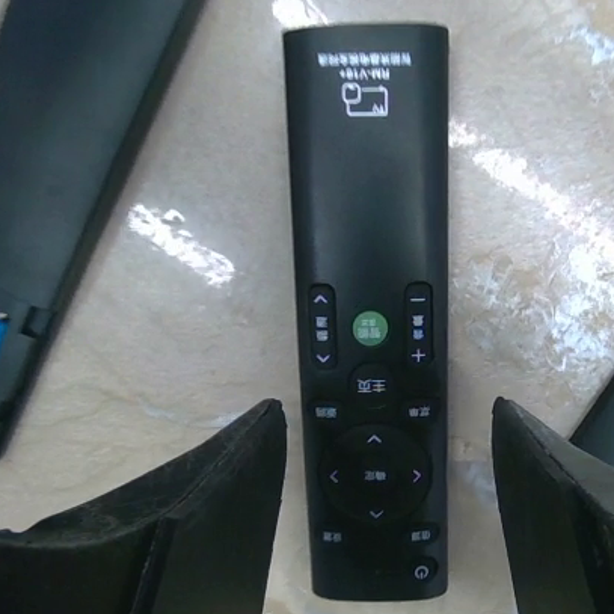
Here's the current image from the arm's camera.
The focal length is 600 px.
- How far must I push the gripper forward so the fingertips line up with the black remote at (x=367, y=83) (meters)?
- 0.051 meters
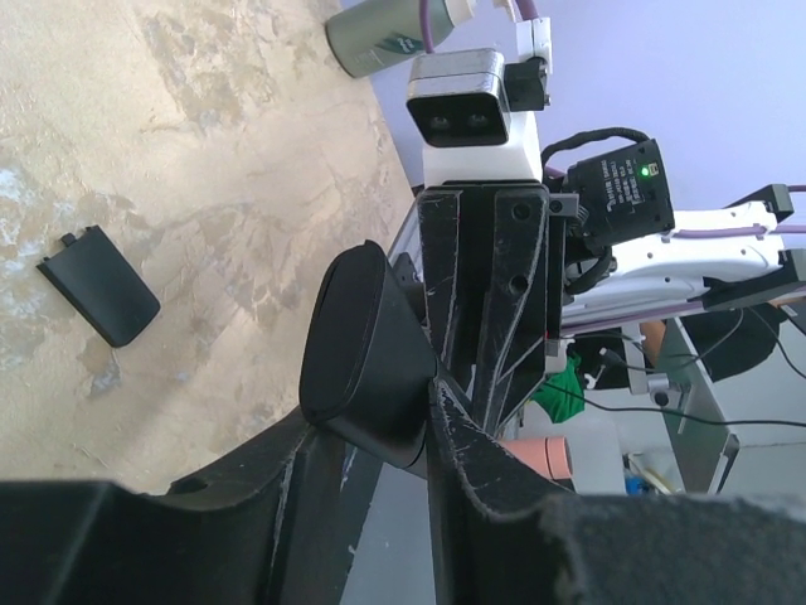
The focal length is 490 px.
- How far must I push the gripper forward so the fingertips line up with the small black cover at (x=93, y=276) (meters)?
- 0.097 meters
